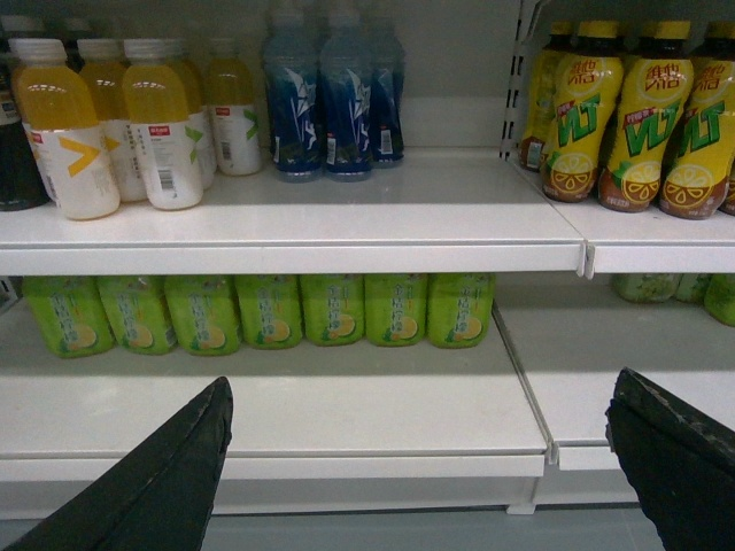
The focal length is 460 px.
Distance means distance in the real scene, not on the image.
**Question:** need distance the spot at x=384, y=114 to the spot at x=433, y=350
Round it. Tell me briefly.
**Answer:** 37 centimeters or so.

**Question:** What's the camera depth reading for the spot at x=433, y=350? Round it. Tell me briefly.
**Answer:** Looks like 74 centimeters.

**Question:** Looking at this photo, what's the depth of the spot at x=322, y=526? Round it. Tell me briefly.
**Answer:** Estimated at 69 centimeters.

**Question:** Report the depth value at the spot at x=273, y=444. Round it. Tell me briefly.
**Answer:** 59 centimeters, roughly.

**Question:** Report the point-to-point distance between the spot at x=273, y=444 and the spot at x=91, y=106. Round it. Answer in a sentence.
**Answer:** They're about 45 centimeters apart.

